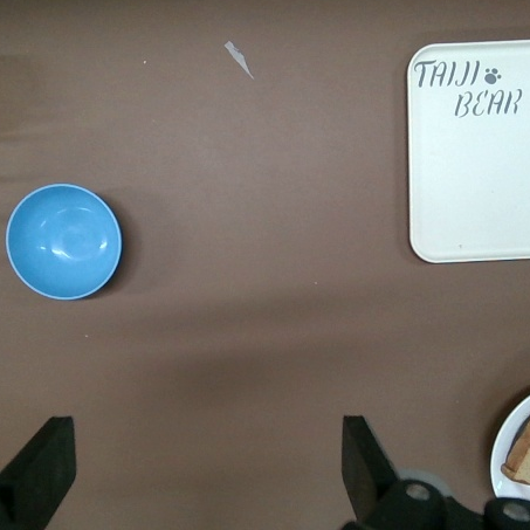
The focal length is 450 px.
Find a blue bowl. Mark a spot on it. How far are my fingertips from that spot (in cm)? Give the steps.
Where the fingertips would meet: pixel (210, 425), depth ≈ 16.4 cm
Blue bowl: pixel (62, 231), depth ≈ 55.7 cm
Forward = object depth − fingertip depth = 55.7 − 16.4 = 39.3 cm
Right of the fingertips ≈ -20.7 cm
Down from the fingertips ≈ -9.1 cm
Total distance = √(forward² + right² + down²) = √(39.3² + (-20.7)² + (-9.1)²) = 45.3 cm
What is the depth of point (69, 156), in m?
0.562
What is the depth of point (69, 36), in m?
0.550
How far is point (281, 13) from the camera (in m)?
0.546
